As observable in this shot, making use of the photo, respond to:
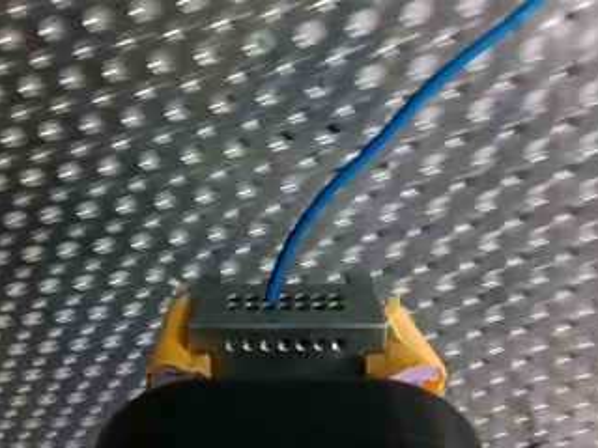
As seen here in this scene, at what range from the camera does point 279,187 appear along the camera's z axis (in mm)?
249

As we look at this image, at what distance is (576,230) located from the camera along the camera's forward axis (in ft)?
0.80

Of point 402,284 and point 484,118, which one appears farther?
point 402,284

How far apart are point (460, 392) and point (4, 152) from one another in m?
0.25

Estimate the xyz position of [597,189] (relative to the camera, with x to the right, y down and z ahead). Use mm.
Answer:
(121, -14, 235)

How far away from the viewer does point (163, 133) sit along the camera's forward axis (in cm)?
24.2

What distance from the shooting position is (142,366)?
312 mm

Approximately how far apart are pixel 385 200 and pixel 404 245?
0.02 meters

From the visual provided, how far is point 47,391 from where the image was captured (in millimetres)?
331

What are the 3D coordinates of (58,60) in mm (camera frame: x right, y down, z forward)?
(-99, -67, 231)

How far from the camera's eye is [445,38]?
0.698 feet

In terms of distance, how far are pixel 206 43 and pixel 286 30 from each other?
32 millimetres

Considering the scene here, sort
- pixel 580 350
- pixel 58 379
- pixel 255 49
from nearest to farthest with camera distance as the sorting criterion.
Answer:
pixel 255 49 → pixel 580 350 → pixel 58 379

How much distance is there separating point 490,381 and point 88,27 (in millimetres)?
250

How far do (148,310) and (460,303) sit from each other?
0.16 metres

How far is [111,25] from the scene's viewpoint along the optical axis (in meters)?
0.22

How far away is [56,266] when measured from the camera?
0.28 meters

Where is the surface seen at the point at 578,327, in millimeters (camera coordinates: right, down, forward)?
(131, 49, 269)

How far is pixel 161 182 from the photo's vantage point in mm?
254

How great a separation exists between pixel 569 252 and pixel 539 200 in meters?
0.03

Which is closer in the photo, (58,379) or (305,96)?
(305,96)

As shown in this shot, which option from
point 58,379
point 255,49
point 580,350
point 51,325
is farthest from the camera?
point 58,379

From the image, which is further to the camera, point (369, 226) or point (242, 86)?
point (369, 226)
